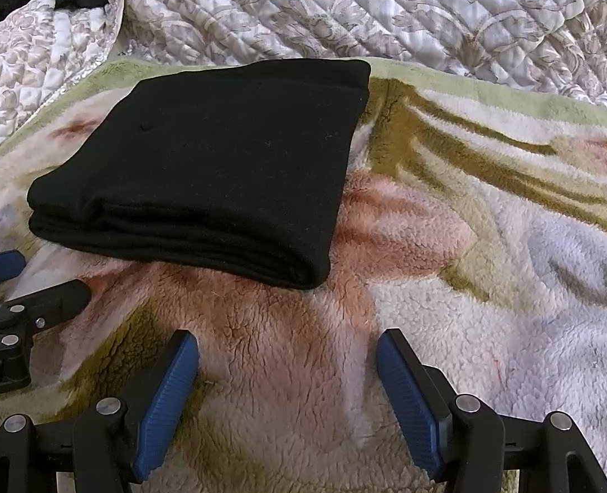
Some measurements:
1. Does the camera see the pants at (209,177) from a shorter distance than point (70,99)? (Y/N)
Y
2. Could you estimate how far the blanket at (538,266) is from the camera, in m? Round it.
0.13 m
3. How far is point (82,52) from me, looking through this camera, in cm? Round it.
36 cm
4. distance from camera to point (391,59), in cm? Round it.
30 cm
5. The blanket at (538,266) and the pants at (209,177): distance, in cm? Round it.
15 cm
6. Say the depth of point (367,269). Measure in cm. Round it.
14 cm
